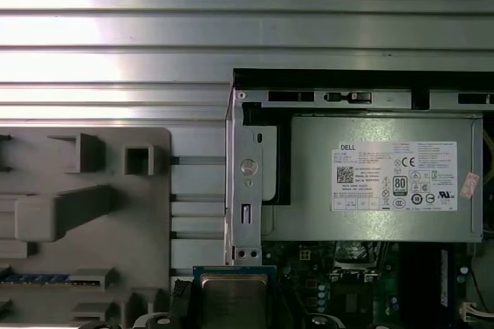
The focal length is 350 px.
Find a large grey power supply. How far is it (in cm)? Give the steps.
Pixel: (359, 155)
Edge pixels: (358, 240), (359, 71)
Size in the image = sqrt((359 - 358)^2 + (240 - 71)^2) = 169 px
Actual size: about 10.1 cm
Distance = focal length * actual size / size in the image = 350 * 10.1 / 169 = 20.9 cm
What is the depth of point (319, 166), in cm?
21.1
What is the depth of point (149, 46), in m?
0.372
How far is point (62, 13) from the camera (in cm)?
37.4
